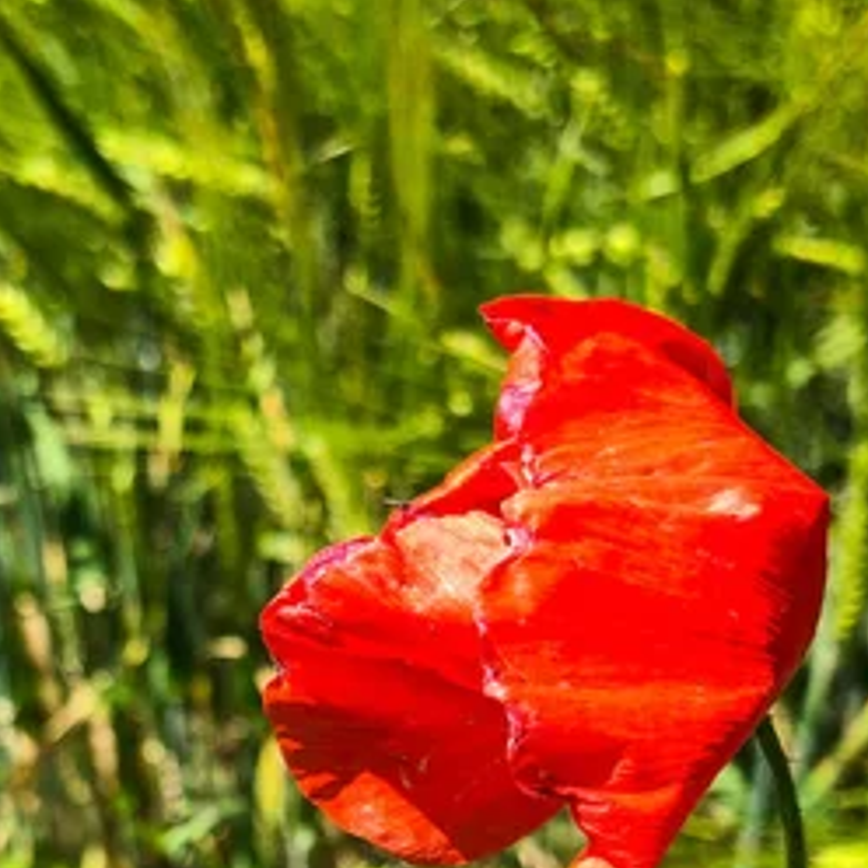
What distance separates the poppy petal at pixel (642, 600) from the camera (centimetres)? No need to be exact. 36 cm
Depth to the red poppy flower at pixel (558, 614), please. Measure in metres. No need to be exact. 0.36 m
